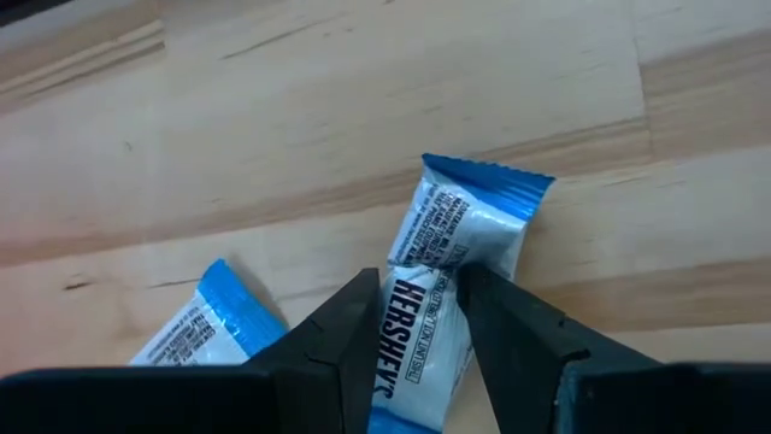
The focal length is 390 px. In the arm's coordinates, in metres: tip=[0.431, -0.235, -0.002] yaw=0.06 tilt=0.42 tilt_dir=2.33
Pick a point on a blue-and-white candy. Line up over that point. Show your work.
Blue-and-white candy: at (448, 271)
Going straight down, the gripper lands at: (431, 284)
Error right in the image ≈ 0.005 m
Error up in the image ≈ 0.006 m
Image right, in the arm's axes = (cos(yaw), sin(yaw)) = (cos(0.06), sin(0.06)) = (0.998, 0.060)
Image up, in the arm's axes = (-sin(yaw), cos(yaw)) = (-0.060, 0.998)
Move = error right × image right + error up × image up = 0.005 × (0.998, 0.060) + 0.006 × (-0.060, 0.998) = (0.005, 0.006) m
Target = tip + move = (0.431, -0.235) + (0.005, 0.006) = (0.436, -0.229) m
Length of the move = √(0.005² + 0.006²) = 0.008 m
Lined up already (within 0.02 m)? 0.008 < 0.02, so yes
